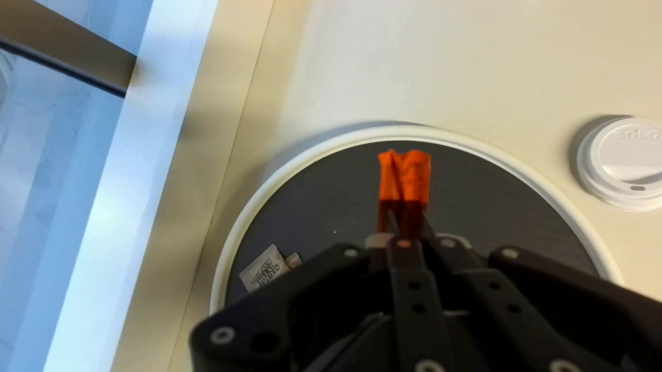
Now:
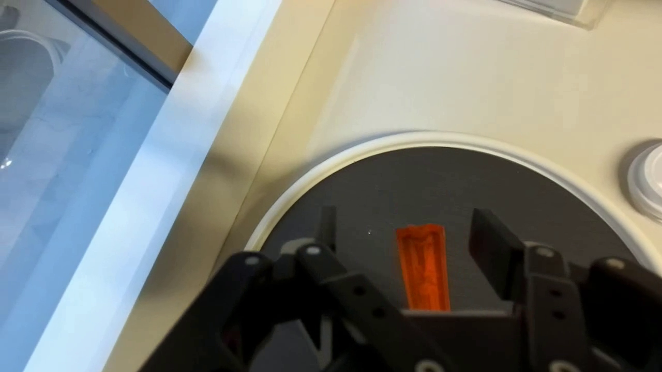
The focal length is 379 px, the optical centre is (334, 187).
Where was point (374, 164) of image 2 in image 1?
[335, 161]
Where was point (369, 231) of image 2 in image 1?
[335, 229]
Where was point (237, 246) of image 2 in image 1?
[215, 248]
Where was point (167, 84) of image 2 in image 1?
[120, 95]
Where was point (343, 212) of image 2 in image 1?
[309, 212]
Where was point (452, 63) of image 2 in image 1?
[406, 44]
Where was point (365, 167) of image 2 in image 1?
[326, 165]
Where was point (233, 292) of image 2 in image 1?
on the gripper
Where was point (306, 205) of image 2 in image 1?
[274, 207]
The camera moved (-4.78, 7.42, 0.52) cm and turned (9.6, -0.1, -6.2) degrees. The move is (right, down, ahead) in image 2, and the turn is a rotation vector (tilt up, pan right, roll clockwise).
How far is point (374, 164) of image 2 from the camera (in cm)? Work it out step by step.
In image 1: (335, 161)
Lens distortion: small
Without the rotation = (335, 161) rotated by (-9.6, 0.1, 6.2) degrees = (335, 225)
Parallax in y = 225 - 164 = 61 px
Pixels from centre = 225 - 187 = 38 px
Depth = (focal length * move down - pixels from centre * move ahead) / parallax = (379 * 7.42 - 38 * 0.52) / 61 = (2812.18 - 19.76) / 61 = 2792.42 / 61 = 45.8 cm
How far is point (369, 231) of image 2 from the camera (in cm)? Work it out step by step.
In image 1: (335, 229)
Lens distortion: small
Without the rotation = (335, 229) rotated by (-9.6, 0.1, 6.2) degrees = (327, 295)
Parallax in y = 295 - 231 = 64 px
Pixels from centre = 295 - 187 = 108 px
Depth = (focal length * move down - pixels from centre * move ahead) / parallax = (379 * 7.42 - 108 * 0.52) / 64 = (2812.18 - 56.16) / 64 = 2756.02 / 64 = 43.1 cm
